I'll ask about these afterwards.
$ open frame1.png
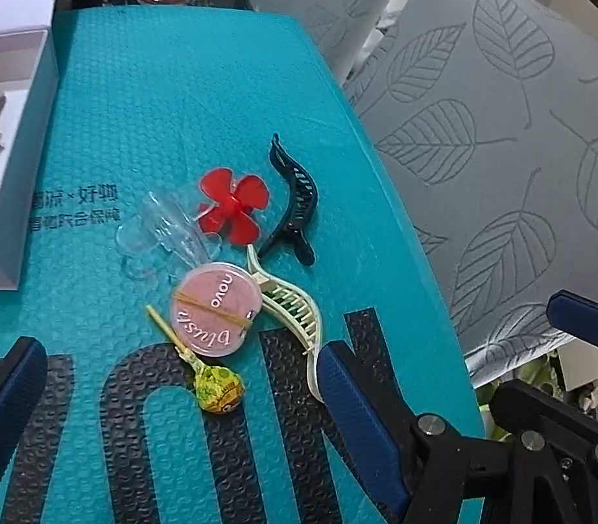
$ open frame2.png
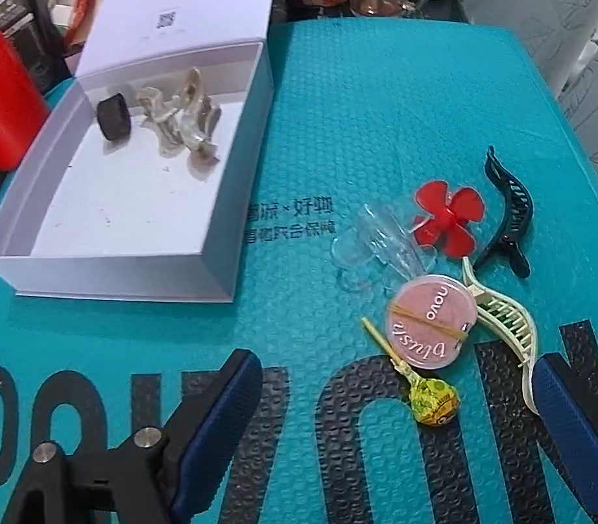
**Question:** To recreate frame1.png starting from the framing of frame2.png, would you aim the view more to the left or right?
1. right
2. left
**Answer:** 1.

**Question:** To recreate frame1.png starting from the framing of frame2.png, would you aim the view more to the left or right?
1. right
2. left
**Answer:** 1.

